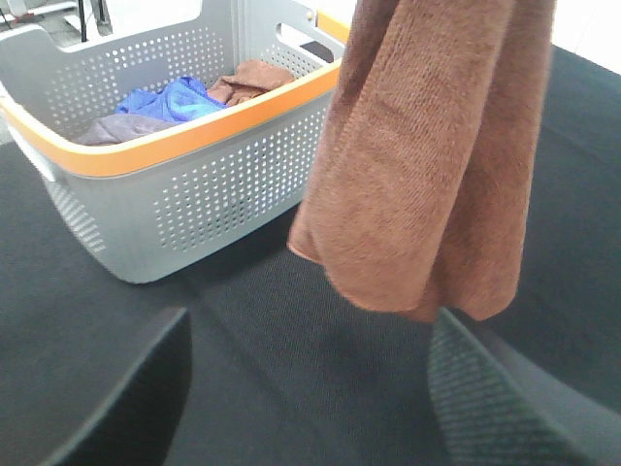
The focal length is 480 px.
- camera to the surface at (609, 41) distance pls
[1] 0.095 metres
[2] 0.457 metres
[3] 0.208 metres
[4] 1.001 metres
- 4
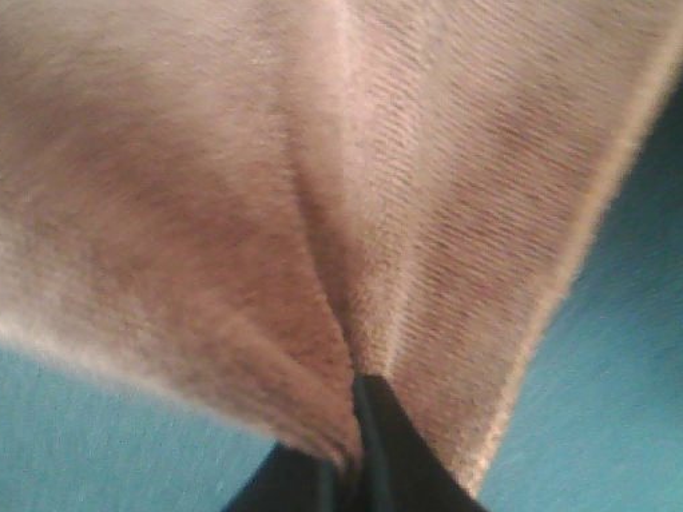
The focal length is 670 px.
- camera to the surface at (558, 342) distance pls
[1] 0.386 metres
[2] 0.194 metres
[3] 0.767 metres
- 2
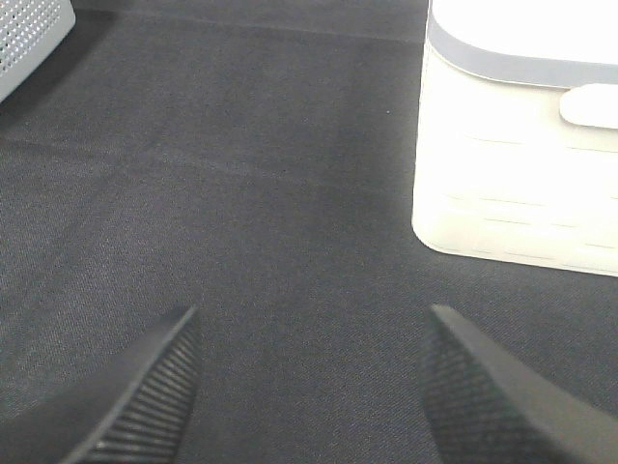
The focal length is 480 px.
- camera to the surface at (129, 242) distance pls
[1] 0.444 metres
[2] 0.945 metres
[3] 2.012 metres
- 1
